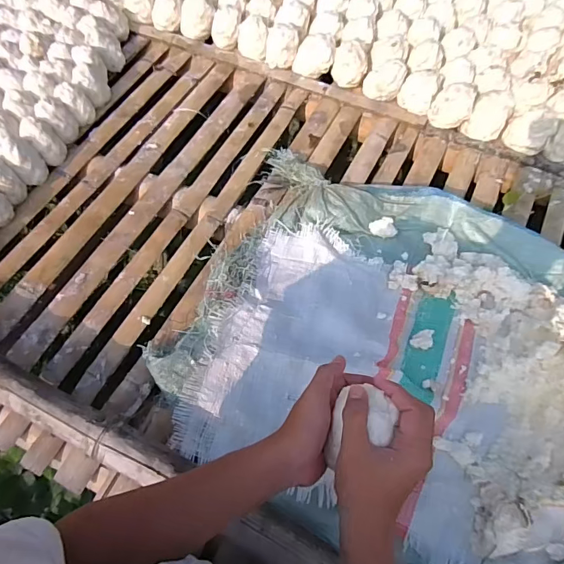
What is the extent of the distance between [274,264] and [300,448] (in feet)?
1.42

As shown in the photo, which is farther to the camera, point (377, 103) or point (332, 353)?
point (377, 103)

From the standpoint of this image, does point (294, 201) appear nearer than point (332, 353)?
No

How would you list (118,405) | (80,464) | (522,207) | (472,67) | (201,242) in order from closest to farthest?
(80,464) → (118,405) → (201,242) → (522,207) → (472,67)

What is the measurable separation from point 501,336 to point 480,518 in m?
0.30

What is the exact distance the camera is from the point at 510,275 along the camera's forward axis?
0.82 meters

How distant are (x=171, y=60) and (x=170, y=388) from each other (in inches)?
33.88

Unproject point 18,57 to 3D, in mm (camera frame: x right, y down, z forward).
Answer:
(-588, -494, 912)

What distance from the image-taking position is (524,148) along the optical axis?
1.03 metres

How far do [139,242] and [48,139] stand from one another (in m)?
0.29

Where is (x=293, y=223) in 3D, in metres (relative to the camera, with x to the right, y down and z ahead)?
(0.013, -0.107, 0.837)

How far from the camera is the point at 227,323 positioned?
697 mm

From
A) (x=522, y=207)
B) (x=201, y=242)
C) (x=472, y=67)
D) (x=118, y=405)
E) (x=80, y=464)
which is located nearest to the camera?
(x=80, y=464)

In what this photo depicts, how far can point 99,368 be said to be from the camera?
26.27 inches

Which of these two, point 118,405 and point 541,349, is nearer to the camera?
point 118,405

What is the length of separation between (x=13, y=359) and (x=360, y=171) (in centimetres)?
77.2

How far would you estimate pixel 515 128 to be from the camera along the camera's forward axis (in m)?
1.03

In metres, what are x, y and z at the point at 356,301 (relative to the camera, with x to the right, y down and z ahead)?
(0.127, 0.040, 0.801)

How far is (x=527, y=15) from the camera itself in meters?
1.16

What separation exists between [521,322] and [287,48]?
2.538ft

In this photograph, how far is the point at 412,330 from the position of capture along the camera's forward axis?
801mm

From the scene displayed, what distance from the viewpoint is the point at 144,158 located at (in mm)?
919

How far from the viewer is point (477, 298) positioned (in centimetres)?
83.7
